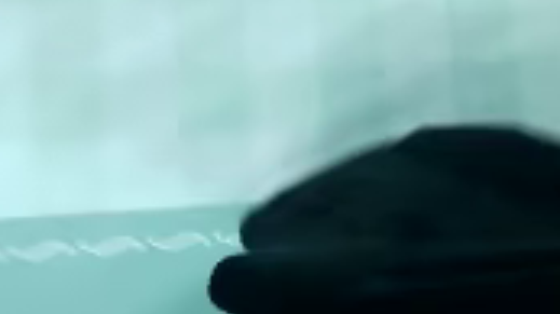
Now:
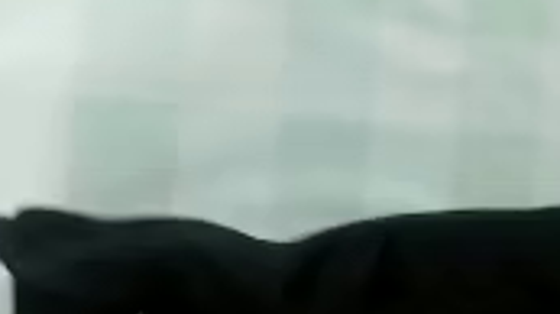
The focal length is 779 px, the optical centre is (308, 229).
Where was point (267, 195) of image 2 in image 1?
out of view
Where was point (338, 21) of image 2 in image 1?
out of view
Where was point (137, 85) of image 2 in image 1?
out of view
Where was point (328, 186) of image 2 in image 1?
out of view
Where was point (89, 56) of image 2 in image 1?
out of view
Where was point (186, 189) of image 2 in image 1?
out of view
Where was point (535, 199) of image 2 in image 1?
out of view
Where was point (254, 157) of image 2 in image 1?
out of view
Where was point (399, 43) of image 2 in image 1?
out of view
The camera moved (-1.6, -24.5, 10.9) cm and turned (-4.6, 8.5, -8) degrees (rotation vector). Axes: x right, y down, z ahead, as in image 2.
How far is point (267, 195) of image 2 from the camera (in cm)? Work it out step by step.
Match in image 1: out of view, so can't triangulate
Depth by eye ≈ 30.0 cm
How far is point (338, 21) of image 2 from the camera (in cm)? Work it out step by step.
Match in image 1: out of view, so can't triangulate
Depth by eye ≈ 30.5 cm
